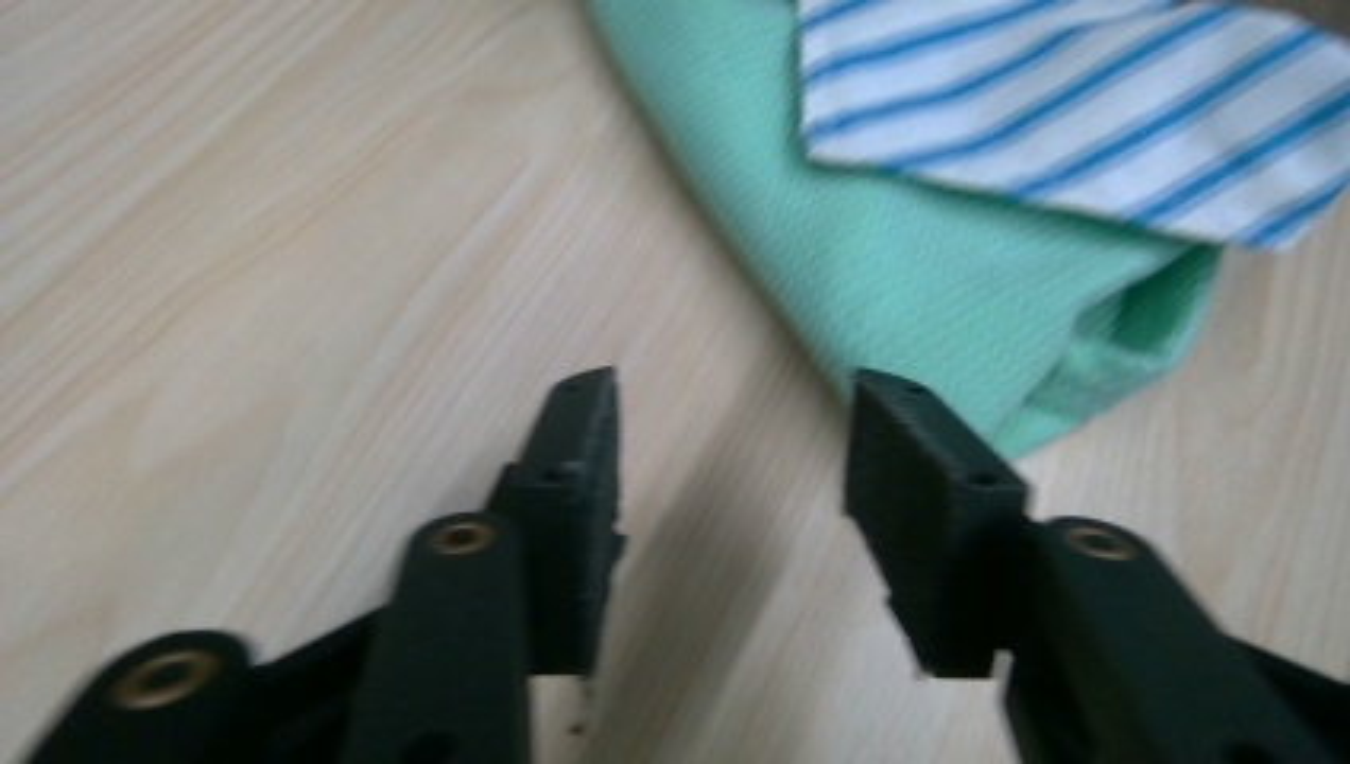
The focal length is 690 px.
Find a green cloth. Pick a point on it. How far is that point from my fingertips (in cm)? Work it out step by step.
Where the fingertips would meet: at (734, 427), depth ≈ 11.4 cm
Green cloth: at (937, 288), depth ≈ 13.2 cm
Forward = object depth - fingertip depth = 13.2 - 11.4 = 1.8 cm
Right of the fingertips ≈ 4.1 cm
Down from the fingertips ≈ -2.6 cm
Straight-line distance = sqrt(forward^2 + right^2 + down^2) = sqrt(1.8^2 + 4.1^2 + (-2.6)^2) = 5.2 cm
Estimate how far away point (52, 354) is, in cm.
12.7
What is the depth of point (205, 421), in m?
0.12
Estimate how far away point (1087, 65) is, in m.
0.15
